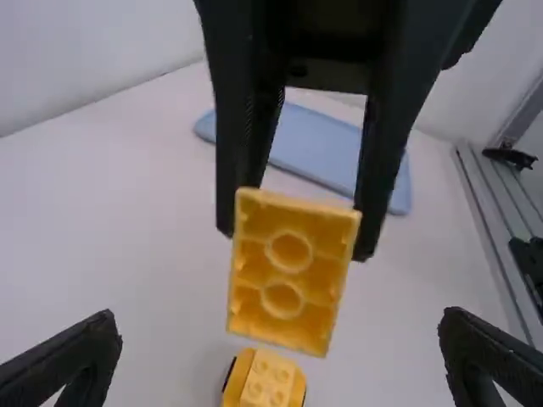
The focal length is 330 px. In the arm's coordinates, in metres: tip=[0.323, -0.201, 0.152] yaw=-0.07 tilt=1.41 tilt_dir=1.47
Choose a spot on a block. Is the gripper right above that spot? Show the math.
Block: at (293, 243)
Going straight down, the gripper lands at: (280, 326)
Error right in the image ≈ -0.002 m
Error up in the image ≈ 0.007 m
Image right, in the arm's axes = (cos(yaw), sin(yaw)) = (cos(-0.07), sin(-0.07)) = (0.998, -0.070)
Image up, in the arm's axes = (-sin(yaw), cos(yaw)) = (0.070, 0.998)
Move = error right × image right + error up × image up = -0.002 × (0.998, -0.070) + 0.007 × (0.070, 0.998) = (-0.002, 0.007) m
Goal = tip + move = (0.323, -0.201) + (-0.002, 0.007) = (0.321, -0.194) m
Distance to move = √((-0.002)² + 0.007²) = 0.007 m
Lined up (within 0.02 m)? 0.007 < 0.02, so yes
